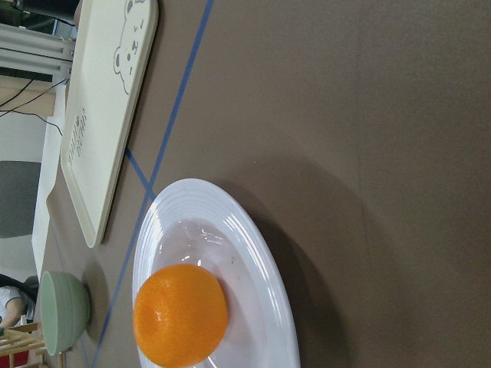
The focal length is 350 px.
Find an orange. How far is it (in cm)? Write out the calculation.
Location: (179, 313)
Edges: (133, 316), (227, 316)
Apparent span = 227 - 133 = 94 px
Physical span ≈ 7.1 cm
Distance from the camera = focal length * physical span / apparent span = 350 * 7.1 / 94 = 26.4 cm
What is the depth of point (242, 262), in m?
0.27
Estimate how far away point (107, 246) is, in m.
0.53
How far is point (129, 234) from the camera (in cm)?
46.0
